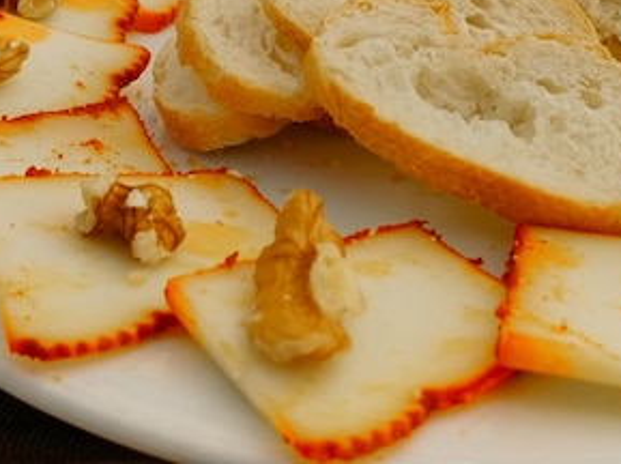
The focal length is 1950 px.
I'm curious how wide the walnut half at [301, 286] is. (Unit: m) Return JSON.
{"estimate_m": 0.020}
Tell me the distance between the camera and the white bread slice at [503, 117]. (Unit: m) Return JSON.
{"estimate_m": 0.433}
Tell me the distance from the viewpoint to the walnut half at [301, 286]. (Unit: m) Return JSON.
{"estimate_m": 0.366}
